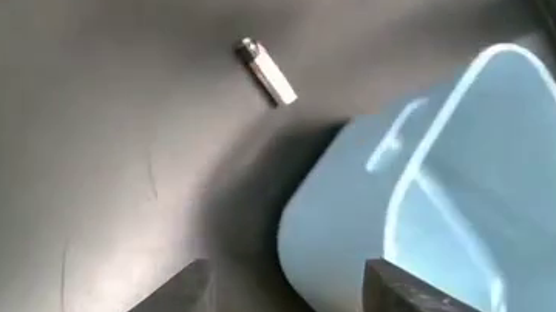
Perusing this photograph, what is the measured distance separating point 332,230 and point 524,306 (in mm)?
261

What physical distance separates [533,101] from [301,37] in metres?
0.16

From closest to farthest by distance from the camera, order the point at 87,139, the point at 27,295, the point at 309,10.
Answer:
the point at 27,295 → the point at 87,139 → the point at 309,10

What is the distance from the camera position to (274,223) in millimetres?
341

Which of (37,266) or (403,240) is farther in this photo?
(403,240)

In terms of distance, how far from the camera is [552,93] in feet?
1.10

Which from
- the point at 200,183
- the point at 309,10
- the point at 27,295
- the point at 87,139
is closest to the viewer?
the point at 27,295

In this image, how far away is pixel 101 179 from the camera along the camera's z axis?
0.28m

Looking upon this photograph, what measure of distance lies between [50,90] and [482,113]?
285 millimetres

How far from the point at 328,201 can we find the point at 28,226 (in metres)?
0.17

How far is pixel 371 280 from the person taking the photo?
0.328 feet

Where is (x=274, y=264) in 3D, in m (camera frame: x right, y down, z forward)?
(-0.003, 0.074, 0.336)

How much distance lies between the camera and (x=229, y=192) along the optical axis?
32.5 cm

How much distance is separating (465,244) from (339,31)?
211 millimetres

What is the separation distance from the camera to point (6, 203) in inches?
9.78

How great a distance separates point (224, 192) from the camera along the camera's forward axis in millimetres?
323

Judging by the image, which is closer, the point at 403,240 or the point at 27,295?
the point at 27,295

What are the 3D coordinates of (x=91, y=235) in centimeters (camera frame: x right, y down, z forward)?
(-10.5, 4.5, 27.1)

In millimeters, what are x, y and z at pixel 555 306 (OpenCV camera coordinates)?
(227, 125, 420)

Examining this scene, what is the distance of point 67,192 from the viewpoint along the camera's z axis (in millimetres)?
267

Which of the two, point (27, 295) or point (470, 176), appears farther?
point (470, 176)

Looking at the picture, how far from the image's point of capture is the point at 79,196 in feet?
0.89

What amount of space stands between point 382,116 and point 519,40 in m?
0.29
